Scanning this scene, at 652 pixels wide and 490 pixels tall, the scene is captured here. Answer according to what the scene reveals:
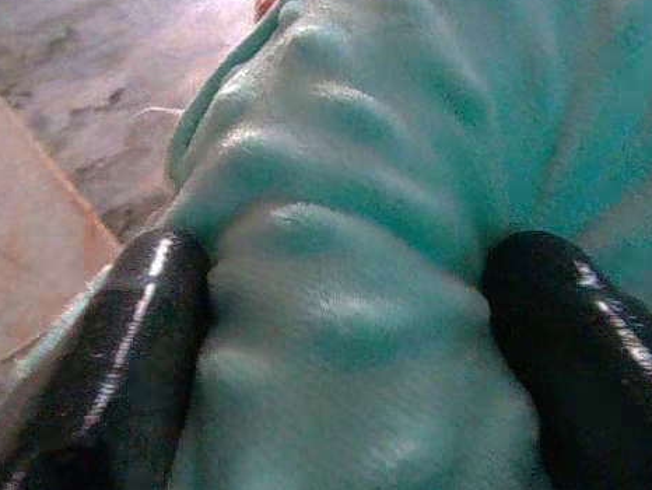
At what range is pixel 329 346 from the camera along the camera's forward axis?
0.069 meters

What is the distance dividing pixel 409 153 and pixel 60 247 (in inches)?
18.82

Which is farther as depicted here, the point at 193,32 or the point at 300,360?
the point at 193,32

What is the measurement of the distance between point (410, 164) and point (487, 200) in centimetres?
1.5

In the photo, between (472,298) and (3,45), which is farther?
(3,45)

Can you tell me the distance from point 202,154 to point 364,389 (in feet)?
0.181

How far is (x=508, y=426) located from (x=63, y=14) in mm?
655

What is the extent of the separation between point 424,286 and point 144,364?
0.038 metres

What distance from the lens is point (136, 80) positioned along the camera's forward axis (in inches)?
23.10

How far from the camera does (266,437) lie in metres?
0.066

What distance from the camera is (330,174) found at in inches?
3.24

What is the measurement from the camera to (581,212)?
102 millimetres

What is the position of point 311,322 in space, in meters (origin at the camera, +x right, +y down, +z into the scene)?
(-0.002, 0.010, 0.071)

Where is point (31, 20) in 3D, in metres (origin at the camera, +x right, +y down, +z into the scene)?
(-0.304, -0.232, 0.572)

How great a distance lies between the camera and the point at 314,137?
86mm

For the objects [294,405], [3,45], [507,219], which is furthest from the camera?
[3,45]

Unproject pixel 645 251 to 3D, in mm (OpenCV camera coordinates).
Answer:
(55, 1, 99)

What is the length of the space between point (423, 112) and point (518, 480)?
0.178ft

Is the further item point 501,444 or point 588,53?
point 588,53

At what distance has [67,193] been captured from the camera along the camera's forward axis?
51.6 centimetres

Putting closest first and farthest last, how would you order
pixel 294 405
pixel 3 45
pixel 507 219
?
1. pixel 294 405
2. pixel 507 219
3. pixel 3 45

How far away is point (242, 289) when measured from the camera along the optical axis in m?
0.078

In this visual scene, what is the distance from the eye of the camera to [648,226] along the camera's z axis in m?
0.100
